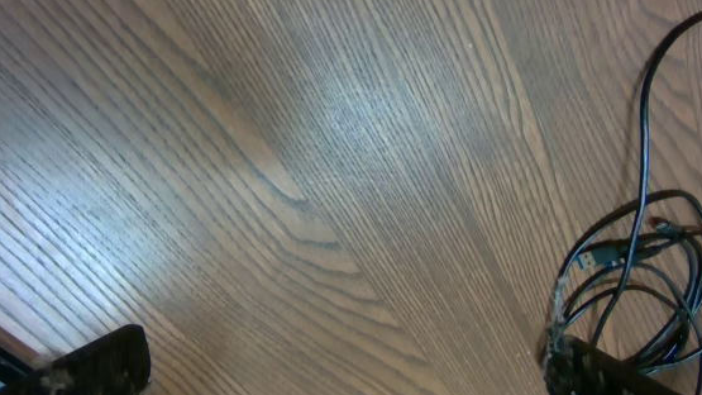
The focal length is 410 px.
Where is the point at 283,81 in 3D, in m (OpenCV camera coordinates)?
(-0.038, -0.066, 0.236)

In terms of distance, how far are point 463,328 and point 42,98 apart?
0.321 meters

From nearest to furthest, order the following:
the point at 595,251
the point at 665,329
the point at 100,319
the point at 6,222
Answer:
the point at 6,222, the point at 100,319, the point at 595,251, the point at 665,329

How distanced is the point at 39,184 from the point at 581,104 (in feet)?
1.126

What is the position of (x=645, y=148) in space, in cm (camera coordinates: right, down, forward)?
(22.7, -3.7, 31.3)

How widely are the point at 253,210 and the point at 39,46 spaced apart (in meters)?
0.135

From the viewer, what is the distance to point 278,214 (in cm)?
26.2

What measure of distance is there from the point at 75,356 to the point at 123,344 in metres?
0.011

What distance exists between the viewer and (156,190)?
23.9 centimetres

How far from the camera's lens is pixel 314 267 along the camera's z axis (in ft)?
0.923

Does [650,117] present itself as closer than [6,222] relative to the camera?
No

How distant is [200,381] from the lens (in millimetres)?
292

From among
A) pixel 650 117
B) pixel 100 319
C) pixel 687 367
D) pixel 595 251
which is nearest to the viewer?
pixel 100 319

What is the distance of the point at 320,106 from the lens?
0.804 ft

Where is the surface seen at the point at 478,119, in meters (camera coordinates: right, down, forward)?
(0.085, -0.052, 0.273)

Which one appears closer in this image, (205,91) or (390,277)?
(205,91)

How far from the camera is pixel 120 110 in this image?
8.69 inches

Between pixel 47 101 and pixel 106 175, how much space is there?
4.5 centimetres

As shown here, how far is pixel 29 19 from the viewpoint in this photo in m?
0.198

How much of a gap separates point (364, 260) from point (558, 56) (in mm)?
188

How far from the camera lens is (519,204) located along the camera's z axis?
30.4 cm

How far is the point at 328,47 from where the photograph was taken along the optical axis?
0.235 meters
